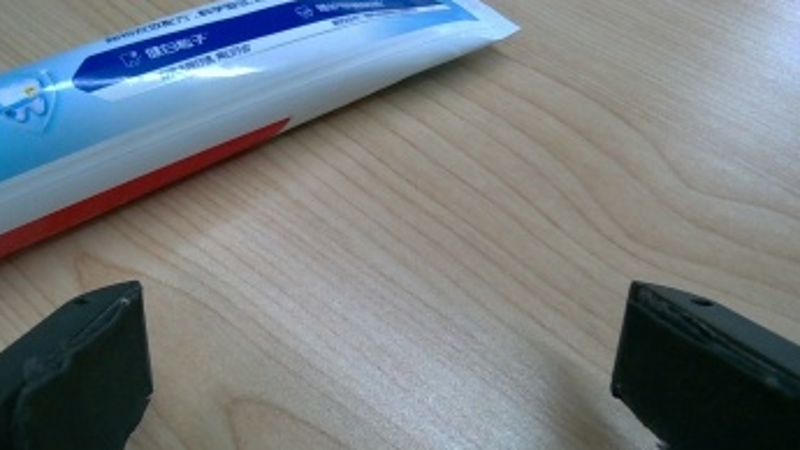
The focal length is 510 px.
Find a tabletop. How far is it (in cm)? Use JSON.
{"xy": [541, 202], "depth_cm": 13.2}
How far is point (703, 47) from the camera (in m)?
0.158
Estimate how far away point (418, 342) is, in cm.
11.5
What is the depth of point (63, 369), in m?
0.062
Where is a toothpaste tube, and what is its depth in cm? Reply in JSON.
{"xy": [77, 121], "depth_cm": 11.3}
